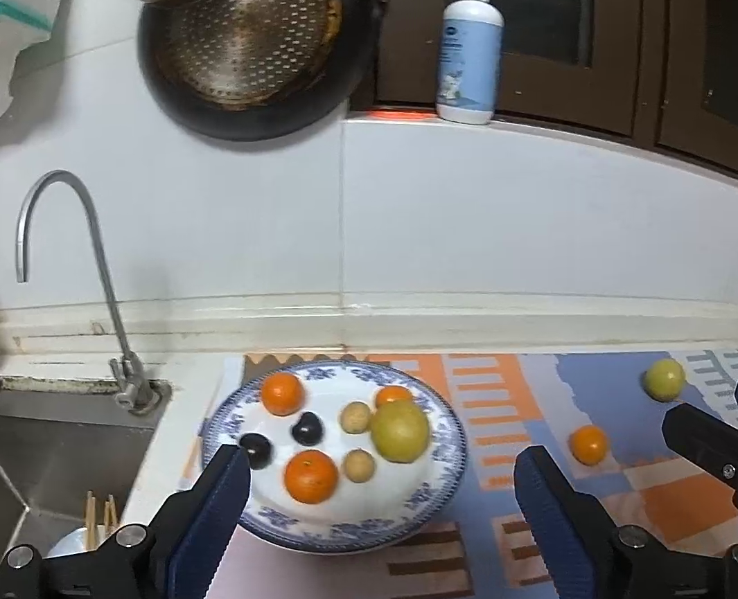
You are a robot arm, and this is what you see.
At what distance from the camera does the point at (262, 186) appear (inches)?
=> 15.9 inches.
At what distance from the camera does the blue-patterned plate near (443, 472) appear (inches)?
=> 12.0 inches.
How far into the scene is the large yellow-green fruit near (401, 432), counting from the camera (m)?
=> 0.308 meters.
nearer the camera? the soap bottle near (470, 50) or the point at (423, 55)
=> The soap bottle near (470, 50).
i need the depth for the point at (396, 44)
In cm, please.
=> 40.3 centimeters.
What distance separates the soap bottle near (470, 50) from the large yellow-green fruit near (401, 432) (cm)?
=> 35.3 centimeters.
